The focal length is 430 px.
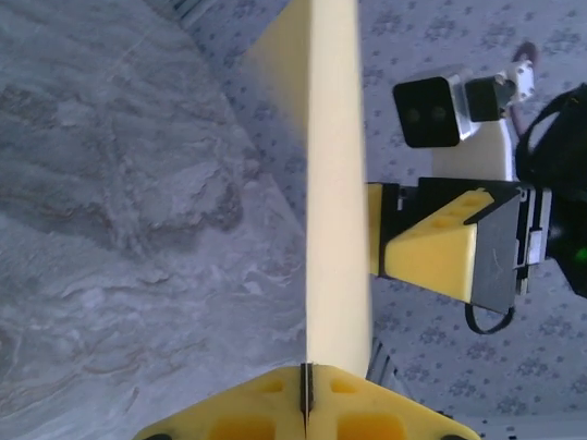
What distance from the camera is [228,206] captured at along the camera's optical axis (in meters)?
0.61

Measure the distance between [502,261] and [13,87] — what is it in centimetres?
44.2

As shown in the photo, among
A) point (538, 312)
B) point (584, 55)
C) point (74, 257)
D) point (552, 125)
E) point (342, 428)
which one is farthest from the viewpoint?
point (538, 312)

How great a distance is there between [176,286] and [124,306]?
0.07m

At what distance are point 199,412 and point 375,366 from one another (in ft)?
2.43

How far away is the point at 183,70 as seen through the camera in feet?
2.26

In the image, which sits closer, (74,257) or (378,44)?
(74,257)

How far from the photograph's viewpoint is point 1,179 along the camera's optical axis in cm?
35.3

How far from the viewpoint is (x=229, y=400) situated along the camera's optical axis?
2.83 inches

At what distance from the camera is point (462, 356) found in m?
0.77

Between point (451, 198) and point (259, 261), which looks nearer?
point (451, 198)

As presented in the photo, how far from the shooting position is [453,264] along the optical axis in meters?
0.18

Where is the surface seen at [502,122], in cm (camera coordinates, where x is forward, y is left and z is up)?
(23.8, -11.7, 5.5)

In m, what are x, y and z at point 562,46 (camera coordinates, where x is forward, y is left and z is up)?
(0.611, -0.388, 0.251)

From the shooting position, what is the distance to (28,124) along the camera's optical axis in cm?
40.1

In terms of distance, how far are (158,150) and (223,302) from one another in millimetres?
207

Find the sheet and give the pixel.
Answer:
(337,186)

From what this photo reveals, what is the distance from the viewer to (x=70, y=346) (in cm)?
33.4
